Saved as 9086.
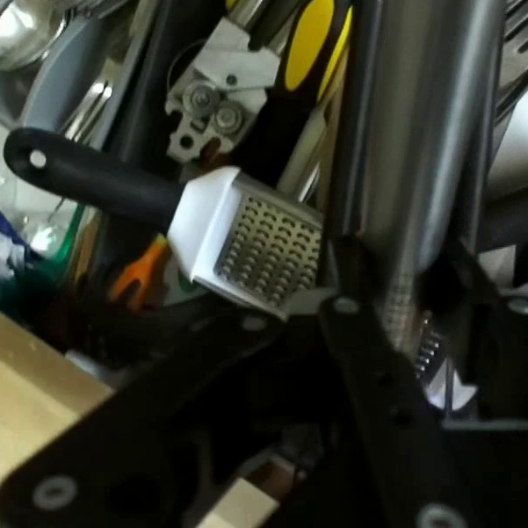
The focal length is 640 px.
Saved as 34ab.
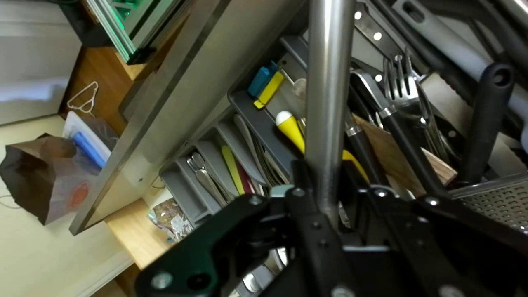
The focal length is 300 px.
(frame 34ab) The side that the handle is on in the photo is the right.
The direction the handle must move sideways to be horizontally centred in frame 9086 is right.
